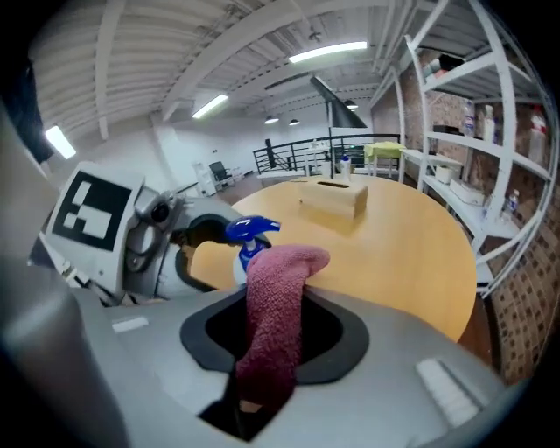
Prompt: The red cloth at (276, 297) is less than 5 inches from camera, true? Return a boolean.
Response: True

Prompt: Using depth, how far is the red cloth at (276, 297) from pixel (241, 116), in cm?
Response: 580.9

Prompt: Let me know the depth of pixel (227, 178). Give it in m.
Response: 3.926

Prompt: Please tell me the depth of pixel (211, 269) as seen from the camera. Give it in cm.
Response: 34.0

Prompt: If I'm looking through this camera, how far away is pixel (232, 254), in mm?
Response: 379

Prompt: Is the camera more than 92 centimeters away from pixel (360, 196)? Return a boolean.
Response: False

